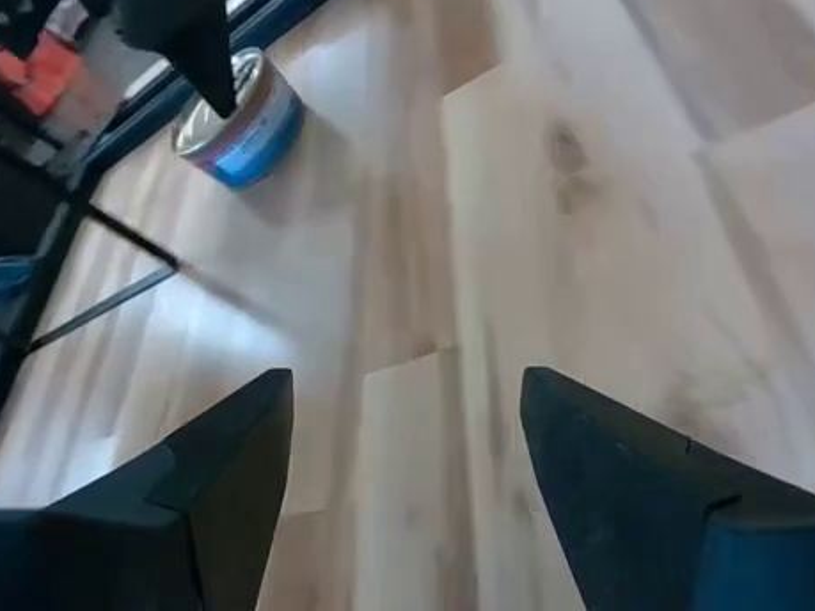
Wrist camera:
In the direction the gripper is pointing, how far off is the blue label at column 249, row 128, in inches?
10.7
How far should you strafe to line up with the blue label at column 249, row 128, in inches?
left 3.2
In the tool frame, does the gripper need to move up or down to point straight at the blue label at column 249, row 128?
up
